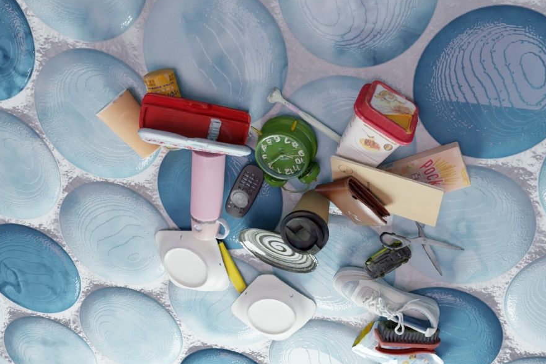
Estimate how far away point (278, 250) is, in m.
1.169
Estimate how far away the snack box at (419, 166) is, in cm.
107.0
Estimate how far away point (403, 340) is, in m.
1.208
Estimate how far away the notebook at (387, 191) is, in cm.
104.8
